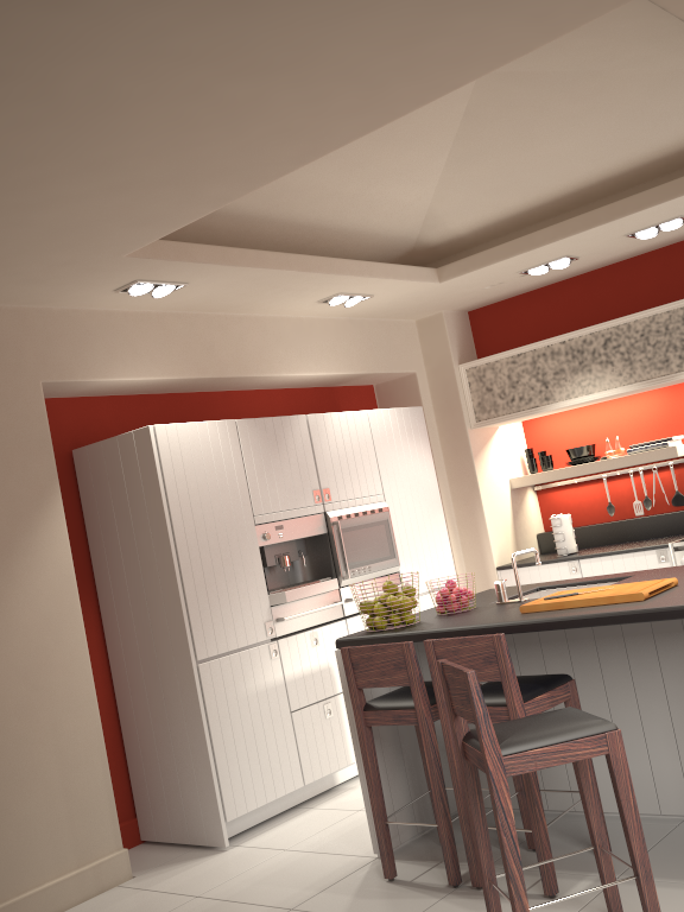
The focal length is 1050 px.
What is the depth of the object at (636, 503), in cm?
804.5
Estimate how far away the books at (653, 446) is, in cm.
767.8
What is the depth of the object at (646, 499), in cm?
792.3
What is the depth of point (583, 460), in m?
8.102
